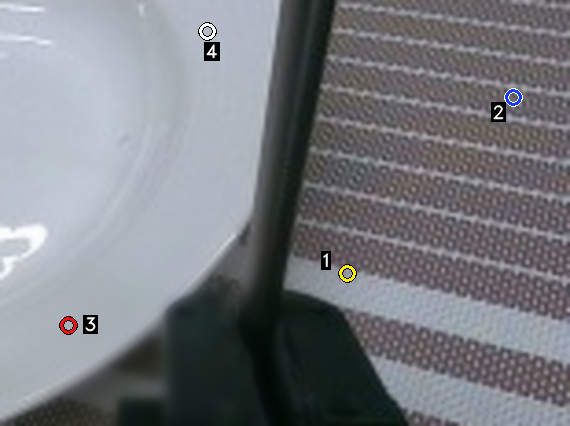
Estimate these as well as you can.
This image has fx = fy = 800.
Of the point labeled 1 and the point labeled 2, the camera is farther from the point labeled 2.
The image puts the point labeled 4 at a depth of 8.9 inches.
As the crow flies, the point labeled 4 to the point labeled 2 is 3.6 inches.
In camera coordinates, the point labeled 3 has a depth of 6.7 inches.
